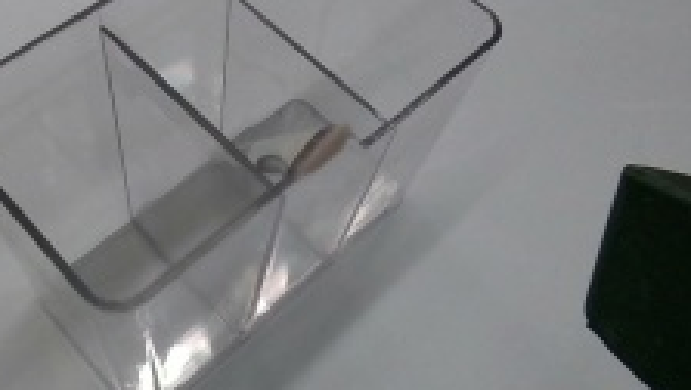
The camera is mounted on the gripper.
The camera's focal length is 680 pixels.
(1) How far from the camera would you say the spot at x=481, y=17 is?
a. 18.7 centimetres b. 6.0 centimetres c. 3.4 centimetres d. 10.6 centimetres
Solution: a. 18.7 centimetres
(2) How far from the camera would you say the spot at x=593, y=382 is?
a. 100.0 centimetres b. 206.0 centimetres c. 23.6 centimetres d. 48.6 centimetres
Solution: c. 23.6 centimetres
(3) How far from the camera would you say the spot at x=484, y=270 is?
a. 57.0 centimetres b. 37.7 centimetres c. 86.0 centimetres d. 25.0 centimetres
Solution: d. 25.0 centimetres
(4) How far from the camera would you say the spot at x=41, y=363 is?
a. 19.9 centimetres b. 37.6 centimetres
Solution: a. 19.9 centimetres
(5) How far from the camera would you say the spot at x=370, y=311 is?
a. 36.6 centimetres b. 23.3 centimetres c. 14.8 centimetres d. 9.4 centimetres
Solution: b. 23.3 centimetres
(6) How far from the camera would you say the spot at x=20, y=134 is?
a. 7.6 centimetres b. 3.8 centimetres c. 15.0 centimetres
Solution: c. 15.0 centimetres
